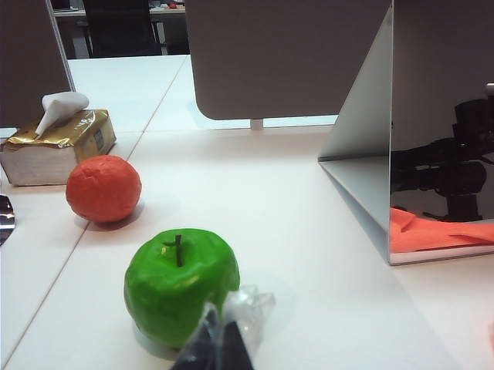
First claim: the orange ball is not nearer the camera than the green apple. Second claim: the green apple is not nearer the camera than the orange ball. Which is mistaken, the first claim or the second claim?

the second claim

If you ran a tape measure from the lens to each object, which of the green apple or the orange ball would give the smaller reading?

the green apple

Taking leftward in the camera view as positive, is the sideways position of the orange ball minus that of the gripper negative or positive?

positive

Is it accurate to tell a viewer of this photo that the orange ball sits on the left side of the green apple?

yes

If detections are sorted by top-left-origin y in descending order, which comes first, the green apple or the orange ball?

the green apple

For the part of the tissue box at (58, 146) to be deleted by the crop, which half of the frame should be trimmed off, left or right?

left

